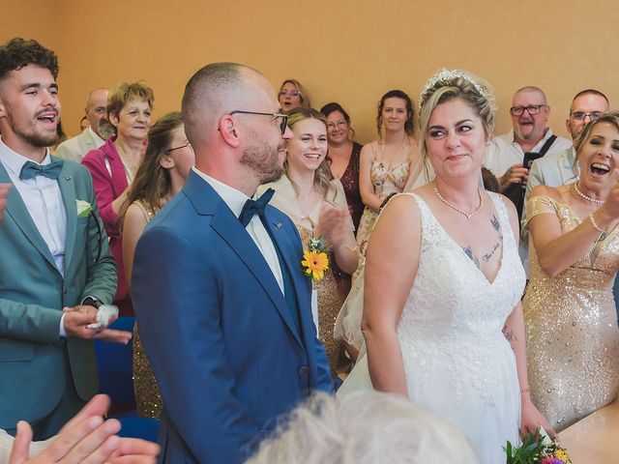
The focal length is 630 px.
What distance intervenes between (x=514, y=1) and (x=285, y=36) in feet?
8.00

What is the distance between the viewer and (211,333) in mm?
1413

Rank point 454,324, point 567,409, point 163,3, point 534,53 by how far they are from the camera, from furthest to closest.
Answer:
1. point 163,3
2. point 534,53
3. point 567,409
4. point 454,324

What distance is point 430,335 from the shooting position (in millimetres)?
1992

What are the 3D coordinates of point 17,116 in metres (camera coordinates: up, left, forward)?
(0.40, 1.02, 2.21)

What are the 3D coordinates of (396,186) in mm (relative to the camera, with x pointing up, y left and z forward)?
(365, -688, 5047)

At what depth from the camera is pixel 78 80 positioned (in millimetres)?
9086

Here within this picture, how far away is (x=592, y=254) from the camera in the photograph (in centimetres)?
249

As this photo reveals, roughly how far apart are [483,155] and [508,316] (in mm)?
574

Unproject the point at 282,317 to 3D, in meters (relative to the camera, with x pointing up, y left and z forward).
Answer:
(-0.21, 0.06, 1.53)

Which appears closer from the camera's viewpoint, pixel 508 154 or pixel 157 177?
pixel 157 177

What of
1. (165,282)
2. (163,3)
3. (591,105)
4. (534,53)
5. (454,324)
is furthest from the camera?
(163,3)

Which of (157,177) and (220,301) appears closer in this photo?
(220,301)

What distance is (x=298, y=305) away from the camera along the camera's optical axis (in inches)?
65.2

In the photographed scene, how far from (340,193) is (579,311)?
1677mm

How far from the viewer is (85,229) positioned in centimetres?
234

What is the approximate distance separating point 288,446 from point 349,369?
3.21m

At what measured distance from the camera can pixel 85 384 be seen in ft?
7.37

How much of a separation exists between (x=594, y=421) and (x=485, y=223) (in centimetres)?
79

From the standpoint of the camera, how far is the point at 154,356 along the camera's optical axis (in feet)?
4.64

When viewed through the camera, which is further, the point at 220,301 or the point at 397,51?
the point at 397,51

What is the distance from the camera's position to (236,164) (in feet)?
5.39

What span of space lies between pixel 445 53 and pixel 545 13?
0.87m
